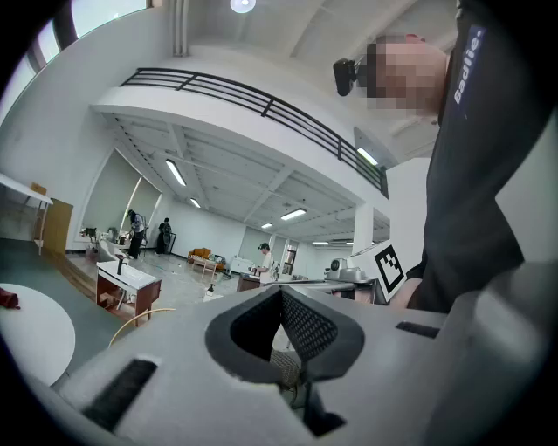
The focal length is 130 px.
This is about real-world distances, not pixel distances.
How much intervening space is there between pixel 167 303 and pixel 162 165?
3.45 m

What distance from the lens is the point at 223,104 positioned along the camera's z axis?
1.25 m

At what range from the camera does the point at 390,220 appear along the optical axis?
2.22 meters

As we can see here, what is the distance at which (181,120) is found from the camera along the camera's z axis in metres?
1.10

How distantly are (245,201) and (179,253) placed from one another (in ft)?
10.79

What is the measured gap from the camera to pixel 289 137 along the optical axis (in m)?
1.52

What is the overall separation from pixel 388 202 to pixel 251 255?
4531 millimetres

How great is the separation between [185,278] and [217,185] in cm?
279.3

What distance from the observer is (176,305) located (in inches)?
72.58

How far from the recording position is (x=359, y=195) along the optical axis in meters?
1.89

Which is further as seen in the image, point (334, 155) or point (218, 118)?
point (334, 155)

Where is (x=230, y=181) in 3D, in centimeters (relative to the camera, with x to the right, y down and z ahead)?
(-113.4, -99.2, 292.9)

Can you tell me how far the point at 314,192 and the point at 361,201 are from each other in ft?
3.06

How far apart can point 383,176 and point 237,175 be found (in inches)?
135.40

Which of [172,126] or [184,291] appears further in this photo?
[184,291]

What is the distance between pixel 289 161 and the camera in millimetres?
1556

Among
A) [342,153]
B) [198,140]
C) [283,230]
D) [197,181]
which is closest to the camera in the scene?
[198,140]

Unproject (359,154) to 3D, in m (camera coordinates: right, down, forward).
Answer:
(1.680, -1.423, 2.323)

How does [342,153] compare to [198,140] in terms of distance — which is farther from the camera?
[342,153]

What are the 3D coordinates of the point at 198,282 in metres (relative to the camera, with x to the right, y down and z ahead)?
(-2.265, 1.686, 3.207)

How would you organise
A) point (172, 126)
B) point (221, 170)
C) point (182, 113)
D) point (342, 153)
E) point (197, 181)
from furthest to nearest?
point (197, 181), point (221, 170), point (342, 153), point (172, 126), point (182, 113)

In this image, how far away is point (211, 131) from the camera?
4.178 ft

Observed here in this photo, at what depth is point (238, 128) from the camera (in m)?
1.28
